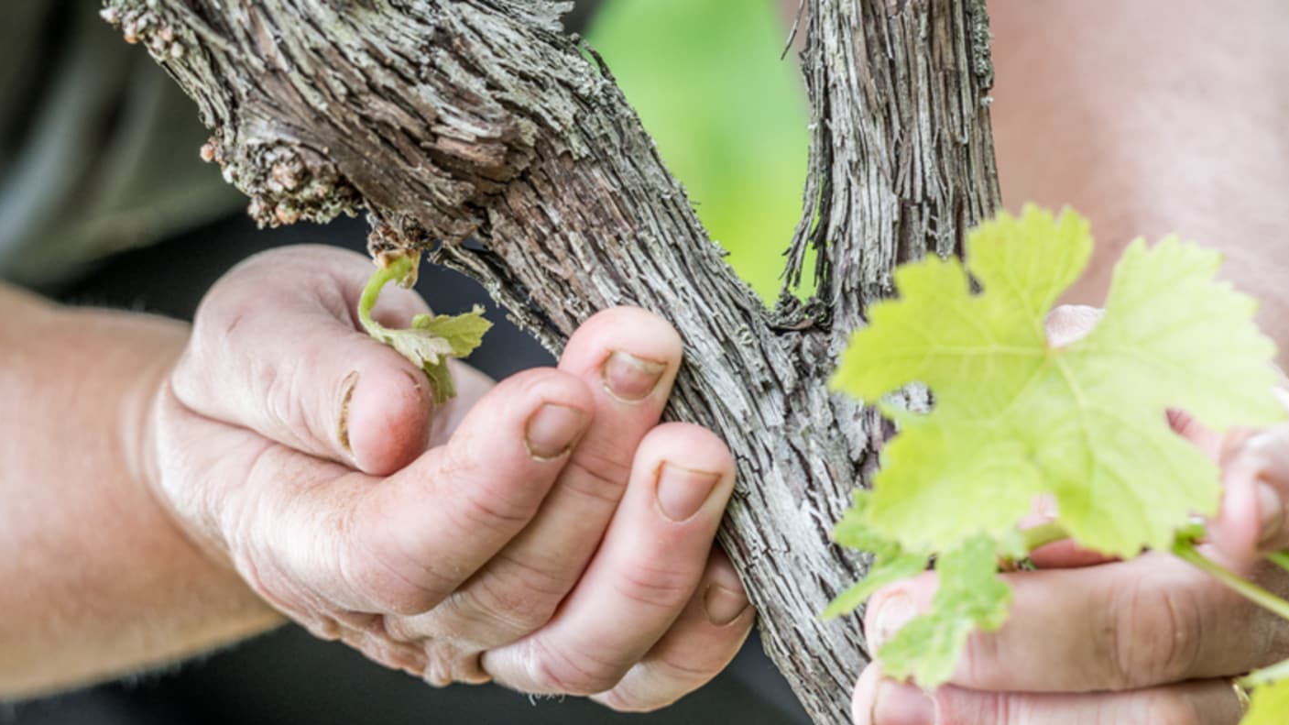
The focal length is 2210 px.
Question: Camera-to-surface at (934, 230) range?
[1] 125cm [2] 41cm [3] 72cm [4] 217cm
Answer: [2] 41cm

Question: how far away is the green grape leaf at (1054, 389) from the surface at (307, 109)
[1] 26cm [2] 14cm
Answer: [2] 14cm

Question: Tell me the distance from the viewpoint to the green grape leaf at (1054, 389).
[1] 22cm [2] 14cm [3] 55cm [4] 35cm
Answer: [4] 35cm

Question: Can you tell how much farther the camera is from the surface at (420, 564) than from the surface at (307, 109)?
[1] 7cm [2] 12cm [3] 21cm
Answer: [1] 7cm

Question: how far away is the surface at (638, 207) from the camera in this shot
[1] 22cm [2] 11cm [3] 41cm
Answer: [3] 41cm

